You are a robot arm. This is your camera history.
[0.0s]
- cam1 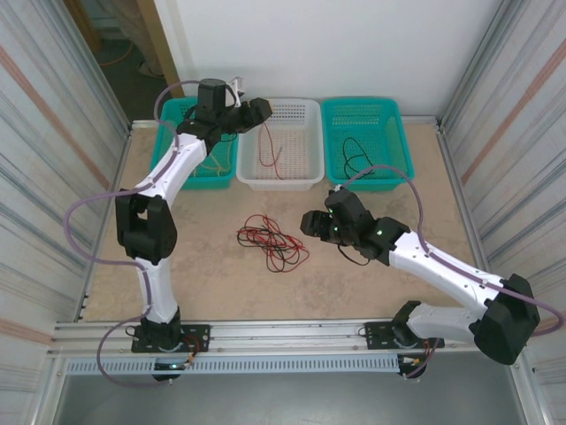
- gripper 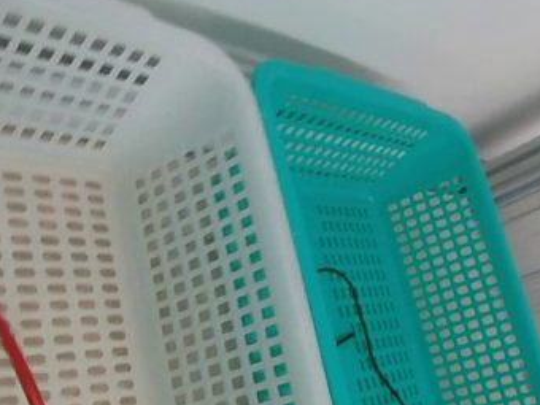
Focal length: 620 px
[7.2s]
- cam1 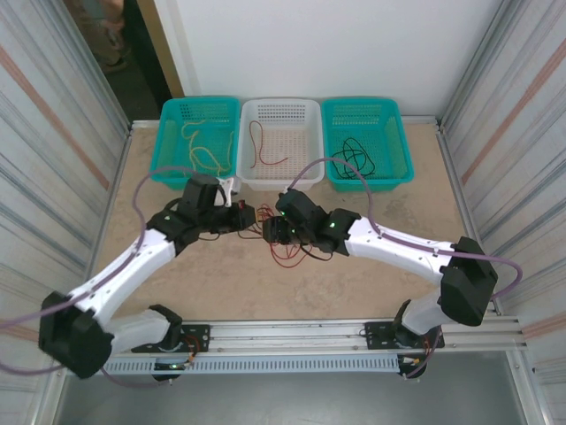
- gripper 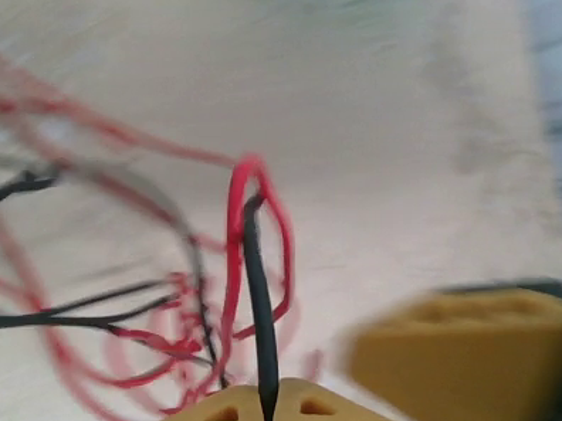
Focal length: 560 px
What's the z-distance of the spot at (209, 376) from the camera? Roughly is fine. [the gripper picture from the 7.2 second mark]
Roughly 12 in
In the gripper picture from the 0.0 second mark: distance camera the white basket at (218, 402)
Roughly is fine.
Roughly 13 in
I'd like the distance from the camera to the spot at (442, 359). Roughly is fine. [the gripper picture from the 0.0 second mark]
Roughly 21 in
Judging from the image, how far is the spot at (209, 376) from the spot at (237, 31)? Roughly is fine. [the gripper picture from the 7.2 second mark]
Roughly 8 in
